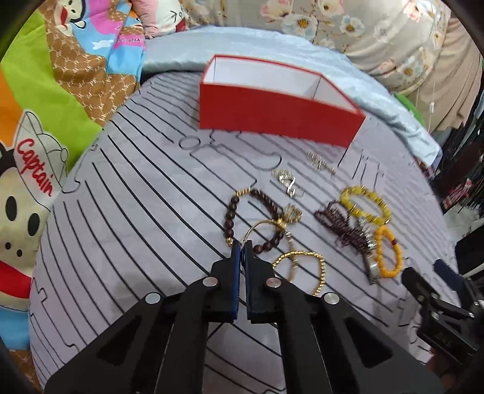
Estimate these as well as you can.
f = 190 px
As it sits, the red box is 64 millimetres tall.
